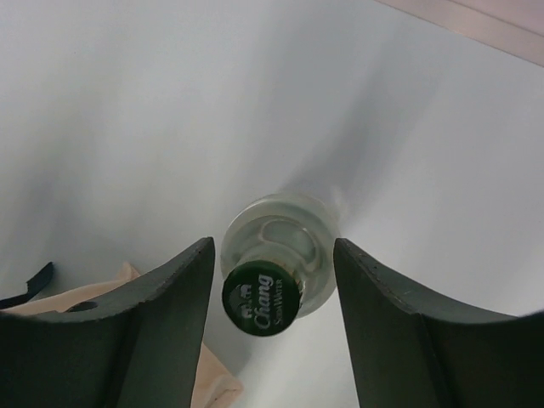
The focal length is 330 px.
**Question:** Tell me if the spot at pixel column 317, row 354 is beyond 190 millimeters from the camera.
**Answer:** yes

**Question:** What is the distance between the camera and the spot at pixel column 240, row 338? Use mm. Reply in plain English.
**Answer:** From the viewpoint of this photo, the spot at pixel column 240, row 338 is 295 millimeters away.

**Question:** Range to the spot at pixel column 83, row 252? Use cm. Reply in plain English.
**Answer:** The camera is separated from the spot at pixel column 83, row 252 by 31.0 centimeters.

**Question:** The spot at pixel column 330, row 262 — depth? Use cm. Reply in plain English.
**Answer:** Looking through the camera, the spot at pixel column 330, row 262 is about 16.2 centimeters away.

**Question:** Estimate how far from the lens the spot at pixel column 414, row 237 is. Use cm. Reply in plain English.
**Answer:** The distance between the lens and the spot at pixel column 414, row 237 is 27.0 centimeters.

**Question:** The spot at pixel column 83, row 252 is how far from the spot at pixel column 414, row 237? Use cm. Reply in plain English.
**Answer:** The distance separating the spot at pixel column 414, row 237 and the spot at pixel column 83, row 252 is roughly 29.6 centimeters.

